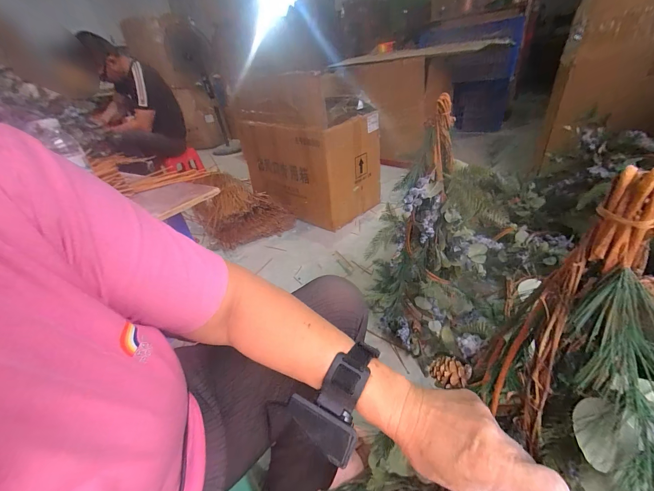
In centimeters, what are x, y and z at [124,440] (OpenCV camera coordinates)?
(-12.6, 12.1, 17.0)

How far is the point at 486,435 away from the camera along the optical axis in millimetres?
201

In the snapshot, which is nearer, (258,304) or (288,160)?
(258,304)

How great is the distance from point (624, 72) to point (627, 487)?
172.8cm

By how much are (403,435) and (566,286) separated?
0.547ft

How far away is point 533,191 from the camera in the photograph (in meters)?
0.857

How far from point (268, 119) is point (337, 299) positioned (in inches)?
44.91

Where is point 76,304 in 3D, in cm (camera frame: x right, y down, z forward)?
(-15.2, 3.6, 16.7)

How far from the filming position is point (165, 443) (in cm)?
19.2

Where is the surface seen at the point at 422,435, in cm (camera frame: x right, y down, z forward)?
(7.6, 15.1, 21.8)

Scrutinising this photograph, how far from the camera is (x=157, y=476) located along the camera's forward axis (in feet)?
0.609

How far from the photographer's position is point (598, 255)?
162 mm

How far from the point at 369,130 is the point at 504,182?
23.92 inches

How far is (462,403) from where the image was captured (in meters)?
0.231

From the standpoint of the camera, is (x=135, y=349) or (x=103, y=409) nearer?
(x=103, y=409)

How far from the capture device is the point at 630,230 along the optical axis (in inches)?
5.79

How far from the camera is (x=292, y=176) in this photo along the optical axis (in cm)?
136.1

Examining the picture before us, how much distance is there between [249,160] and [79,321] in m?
1.582

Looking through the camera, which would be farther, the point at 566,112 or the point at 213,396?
the point at 566,112

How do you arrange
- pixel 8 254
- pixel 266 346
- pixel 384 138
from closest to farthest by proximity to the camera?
pixel 8 254
pixel 266 346
pixel 384 138

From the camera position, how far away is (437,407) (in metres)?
0.231

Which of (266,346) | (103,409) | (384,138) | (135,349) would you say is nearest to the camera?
(103,409)

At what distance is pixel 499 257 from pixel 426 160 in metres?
0.533
